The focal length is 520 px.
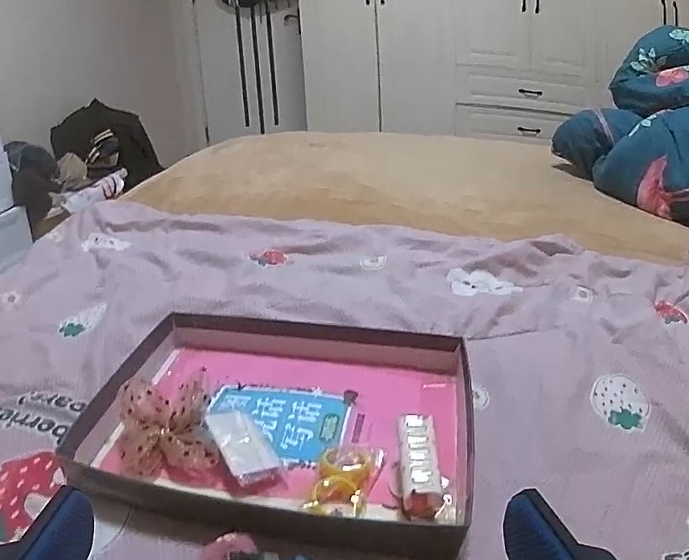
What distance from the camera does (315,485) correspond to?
1.128ft

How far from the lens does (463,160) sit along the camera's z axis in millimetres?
1397

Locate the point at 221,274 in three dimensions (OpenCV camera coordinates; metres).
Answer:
(-0.159, -0.008, 0.662)

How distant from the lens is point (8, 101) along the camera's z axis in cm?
178.4

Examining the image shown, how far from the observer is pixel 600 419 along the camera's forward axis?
0.403m

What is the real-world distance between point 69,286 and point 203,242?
0.693ft

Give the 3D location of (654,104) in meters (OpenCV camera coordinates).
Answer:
(0.803, -0.478, 1.109)

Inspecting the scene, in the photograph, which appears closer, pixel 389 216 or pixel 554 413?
pixel 554 413

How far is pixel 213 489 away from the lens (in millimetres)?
351

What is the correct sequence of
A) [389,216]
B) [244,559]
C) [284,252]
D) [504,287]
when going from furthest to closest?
1. [389,216]
2. [284,252]
3. [504,287]
4. [244,559]

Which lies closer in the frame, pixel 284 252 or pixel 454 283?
pixel 454 283

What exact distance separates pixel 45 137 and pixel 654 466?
2.488 m

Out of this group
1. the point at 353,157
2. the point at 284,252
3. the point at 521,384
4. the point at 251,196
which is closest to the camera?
the point at 521,384

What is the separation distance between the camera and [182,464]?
35.3 centimetres

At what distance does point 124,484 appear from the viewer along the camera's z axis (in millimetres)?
315

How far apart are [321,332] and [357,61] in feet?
7.850

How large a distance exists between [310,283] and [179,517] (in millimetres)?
363

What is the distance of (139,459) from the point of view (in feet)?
1.133

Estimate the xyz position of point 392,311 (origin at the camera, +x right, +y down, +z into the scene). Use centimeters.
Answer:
(5.3, 3.4, 57.0)

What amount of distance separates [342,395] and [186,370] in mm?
160

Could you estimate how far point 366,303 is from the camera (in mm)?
589

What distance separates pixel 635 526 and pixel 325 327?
1.096 feet
